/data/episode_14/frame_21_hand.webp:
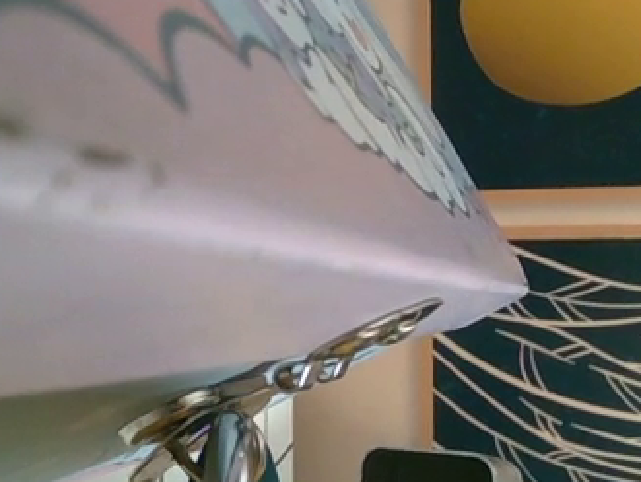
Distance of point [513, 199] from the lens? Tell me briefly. Depth: 66.9 centimetres.
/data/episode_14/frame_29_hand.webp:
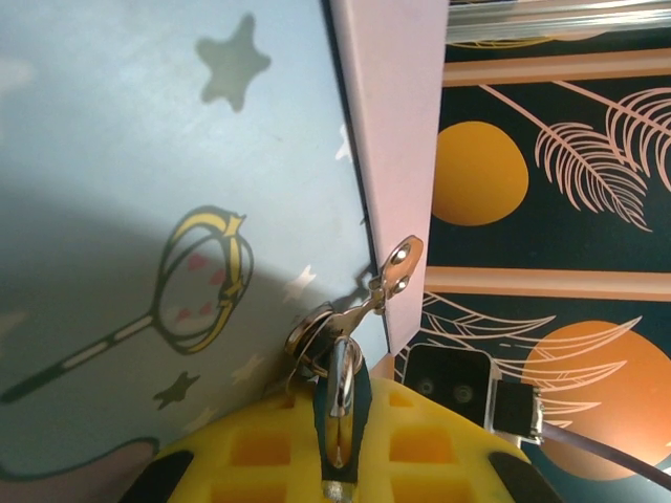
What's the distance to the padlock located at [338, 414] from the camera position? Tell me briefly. 6.9 centimetres.
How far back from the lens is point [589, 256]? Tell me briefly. About 63.5 centimetres from the camera.
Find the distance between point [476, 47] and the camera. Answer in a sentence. The camera is 70.1 centimetres from point [476, 47].
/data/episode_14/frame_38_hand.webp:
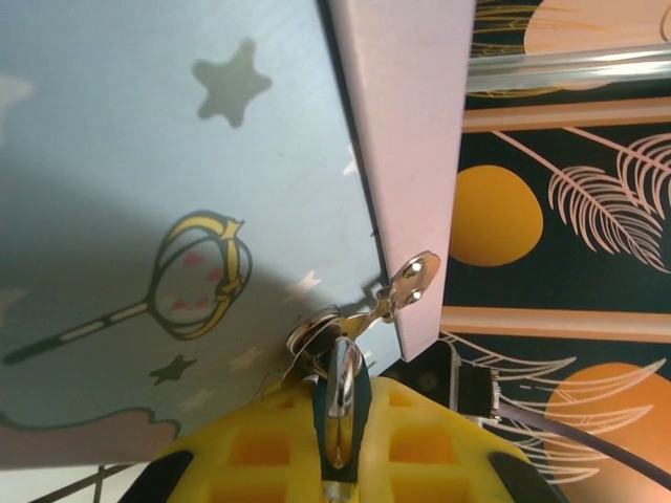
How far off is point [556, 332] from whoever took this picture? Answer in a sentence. Point [556, 332] sits about 64.2 centimetres away.
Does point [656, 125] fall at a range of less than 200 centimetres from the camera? Yes
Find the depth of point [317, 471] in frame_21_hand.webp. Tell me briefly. 68.0 centimetres from the camera.
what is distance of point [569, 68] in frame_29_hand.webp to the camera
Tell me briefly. Roughly 66.6 centimetres.
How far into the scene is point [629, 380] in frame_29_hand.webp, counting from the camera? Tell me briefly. Maybe 60.8 centimetres.
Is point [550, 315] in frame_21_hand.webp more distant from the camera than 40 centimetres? Yes
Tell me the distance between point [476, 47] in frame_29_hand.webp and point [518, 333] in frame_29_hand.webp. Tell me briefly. About 48.4 centimetres, straight-line.
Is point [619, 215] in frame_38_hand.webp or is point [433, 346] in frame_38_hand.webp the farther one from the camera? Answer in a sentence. Point [619, 215] in frame_38_hand.webp is further away.
